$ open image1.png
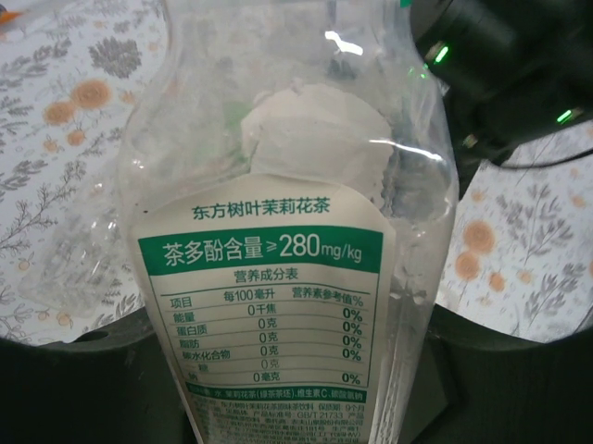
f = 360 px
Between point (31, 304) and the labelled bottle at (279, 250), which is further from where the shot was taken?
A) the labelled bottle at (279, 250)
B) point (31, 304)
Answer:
B
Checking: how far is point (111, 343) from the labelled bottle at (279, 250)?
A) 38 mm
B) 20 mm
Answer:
A
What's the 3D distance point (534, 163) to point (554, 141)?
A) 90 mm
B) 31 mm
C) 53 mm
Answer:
C
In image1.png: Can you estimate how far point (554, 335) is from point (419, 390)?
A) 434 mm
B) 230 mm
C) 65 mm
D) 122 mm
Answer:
A
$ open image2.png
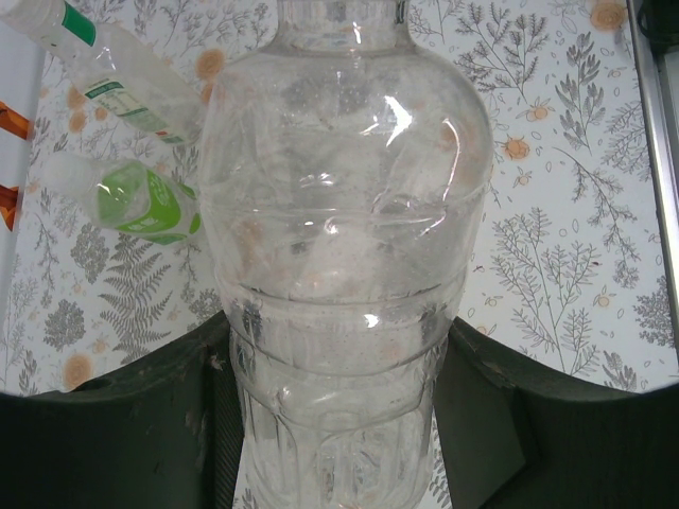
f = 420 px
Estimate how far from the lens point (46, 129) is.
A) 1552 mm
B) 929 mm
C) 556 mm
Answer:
C
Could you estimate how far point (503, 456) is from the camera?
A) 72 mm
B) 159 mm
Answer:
A
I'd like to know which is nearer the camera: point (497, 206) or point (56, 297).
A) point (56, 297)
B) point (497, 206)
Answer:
B
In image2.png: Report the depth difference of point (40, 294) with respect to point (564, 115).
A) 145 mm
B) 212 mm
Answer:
A
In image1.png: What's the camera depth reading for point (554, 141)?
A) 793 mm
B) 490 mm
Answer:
B
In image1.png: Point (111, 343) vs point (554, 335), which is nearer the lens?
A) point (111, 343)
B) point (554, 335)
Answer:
A
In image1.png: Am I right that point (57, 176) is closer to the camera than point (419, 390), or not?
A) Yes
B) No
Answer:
B
